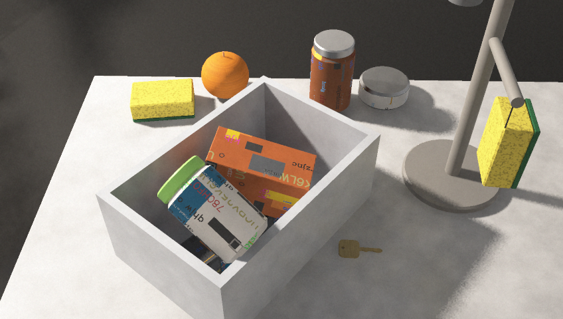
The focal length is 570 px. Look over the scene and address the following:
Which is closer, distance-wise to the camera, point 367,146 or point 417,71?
point 367,146

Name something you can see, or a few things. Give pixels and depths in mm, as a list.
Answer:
- can (384,88): 947 mm
- sponge (162,100): 920 mm
- jar (212,209): 591 mm
- key (353,248): 751 mm

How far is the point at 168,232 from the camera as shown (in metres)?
0.769

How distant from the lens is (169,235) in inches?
30.13

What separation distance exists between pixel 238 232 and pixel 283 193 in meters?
0.120

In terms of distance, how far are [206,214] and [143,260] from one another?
5.54 inches

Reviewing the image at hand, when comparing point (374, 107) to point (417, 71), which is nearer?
point (374, 107)

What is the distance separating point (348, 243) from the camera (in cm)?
75.7

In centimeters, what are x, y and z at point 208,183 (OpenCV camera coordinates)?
(-7.7, 2.5, 59.7)

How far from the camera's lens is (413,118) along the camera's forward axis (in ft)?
3.102

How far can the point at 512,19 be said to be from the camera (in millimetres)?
2469

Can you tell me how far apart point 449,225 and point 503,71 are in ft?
0.824

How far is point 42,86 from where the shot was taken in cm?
211.2

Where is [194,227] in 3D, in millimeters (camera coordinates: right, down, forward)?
(-91, 72, 600)

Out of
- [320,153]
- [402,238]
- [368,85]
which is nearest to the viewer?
[402,238]

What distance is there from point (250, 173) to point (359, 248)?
18.6 centimetres

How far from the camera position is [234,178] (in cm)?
69.4

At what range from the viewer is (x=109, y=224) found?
689 millimetres
